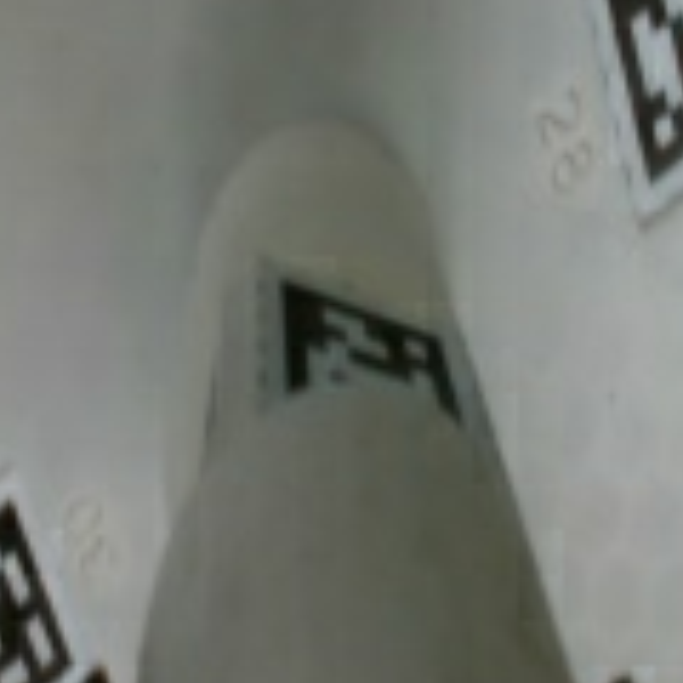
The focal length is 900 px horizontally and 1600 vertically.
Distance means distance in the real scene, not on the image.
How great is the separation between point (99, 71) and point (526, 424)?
7.7 cm

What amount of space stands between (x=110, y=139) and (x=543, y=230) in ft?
0.230

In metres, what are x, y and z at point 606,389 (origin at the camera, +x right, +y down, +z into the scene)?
(0.044, 0.004, 0.152)

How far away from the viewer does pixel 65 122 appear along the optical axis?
0.140 m

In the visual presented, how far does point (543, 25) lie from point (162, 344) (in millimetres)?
68

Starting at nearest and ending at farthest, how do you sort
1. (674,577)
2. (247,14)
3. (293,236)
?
(293,236) < (247,14) < (674,577)

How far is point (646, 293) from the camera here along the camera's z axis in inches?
5.89

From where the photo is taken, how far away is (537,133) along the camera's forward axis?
14.4 cm

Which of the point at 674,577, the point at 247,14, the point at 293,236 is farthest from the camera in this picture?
the point at 674,577

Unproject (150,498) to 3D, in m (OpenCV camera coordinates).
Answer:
(-0.033, 0.015, 0.152)

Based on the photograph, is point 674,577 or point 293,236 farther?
point 674,577

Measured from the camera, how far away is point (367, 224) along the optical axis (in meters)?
0.115

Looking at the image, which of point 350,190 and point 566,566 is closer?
point 350,190

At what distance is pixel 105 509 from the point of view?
0.152 m

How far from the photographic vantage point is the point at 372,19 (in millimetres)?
139

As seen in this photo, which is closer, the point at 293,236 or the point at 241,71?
the point at 293,236

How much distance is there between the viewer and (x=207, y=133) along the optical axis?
0.464 feet

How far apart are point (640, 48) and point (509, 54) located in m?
0.020

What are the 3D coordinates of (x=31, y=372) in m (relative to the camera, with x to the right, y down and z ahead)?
(-0.052, 0.003, 0.147)

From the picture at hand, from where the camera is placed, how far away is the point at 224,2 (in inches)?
5.42

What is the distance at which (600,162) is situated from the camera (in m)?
0.145
